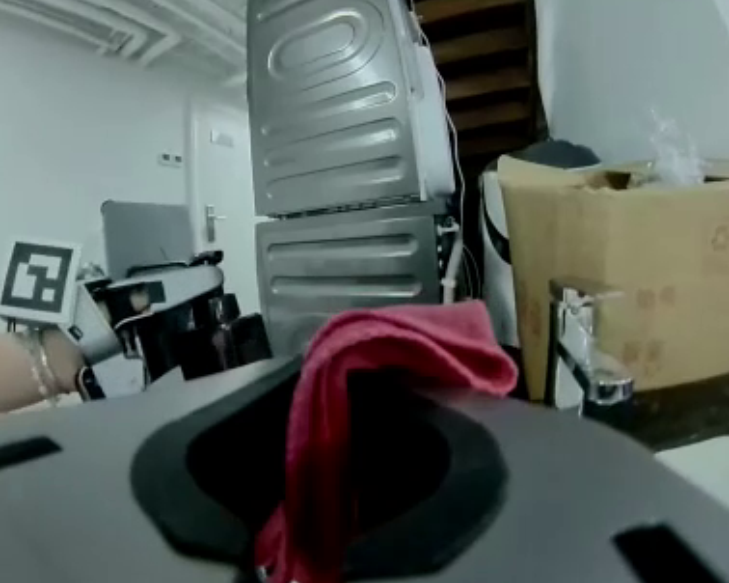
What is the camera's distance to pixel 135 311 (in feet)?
0.649

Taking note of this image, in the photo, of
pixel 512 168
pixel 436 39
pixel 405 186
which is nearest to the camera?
pixel 405 186

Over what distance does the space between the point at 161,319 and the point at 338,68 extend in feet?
2.277

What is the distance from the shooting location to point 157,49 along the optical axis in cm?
125.1

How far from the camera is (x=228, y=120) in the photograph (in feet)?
7.402

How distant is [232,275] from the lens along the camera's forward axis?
2.487 meters

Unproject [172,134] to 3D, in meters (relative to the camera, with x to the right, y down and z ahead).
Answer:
(-1.509, -1.177, 1.759)

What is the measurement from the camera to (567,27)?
93.9 cm

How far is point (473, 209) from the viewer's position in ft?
4.869

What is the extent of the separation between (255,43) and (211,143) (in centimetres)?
188.0

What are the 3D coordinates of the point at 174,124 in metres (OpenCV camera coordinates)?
(-1.514, -1.270, 1.761)

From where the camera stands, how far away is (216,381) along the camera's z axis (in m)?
0.088

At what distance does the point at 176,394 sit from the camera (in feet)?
0.245

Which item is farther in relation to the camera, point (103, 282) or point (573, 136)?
point (573, 136)

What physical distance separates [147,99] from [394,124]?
216.2 cm

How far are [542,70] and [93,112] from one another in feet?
9.740

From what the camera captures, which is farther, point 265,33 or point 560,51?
point 560,51

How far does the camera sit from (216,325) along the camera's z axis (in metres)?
0.257

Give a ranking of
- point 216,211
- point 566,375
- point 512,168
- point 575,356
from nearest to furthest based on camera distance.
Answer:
1. point 575,356
2. point 566,375
3. point 512,168
4. point 216,211

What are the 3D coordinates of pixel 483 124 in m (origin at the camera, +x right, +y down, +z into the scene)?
(0.894, -1.159, 1.818)

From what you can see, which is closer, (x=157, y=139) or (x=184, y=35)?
(x=184, y=35)

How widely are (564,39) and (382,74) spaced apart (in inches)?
54.38

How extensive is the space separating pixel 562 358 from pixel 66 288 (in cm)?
45.2
